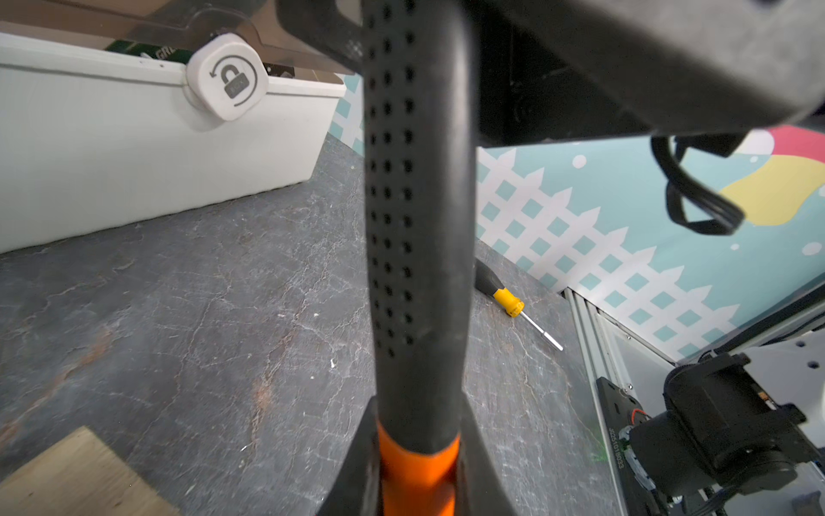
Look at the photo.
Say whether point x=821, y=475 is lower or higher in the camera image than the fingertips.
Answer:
Lower.
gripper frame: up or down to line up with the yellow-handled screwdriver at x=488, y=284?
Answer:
Down.
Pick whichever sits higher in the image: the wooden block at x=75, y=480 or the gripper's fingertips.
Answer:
The gripper's fingertips.
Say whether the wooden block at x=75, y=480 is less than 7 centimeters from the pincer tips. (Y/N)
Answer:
N.
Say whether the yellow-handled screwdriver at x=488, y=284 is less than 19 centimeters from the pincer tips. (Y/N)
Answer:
N.
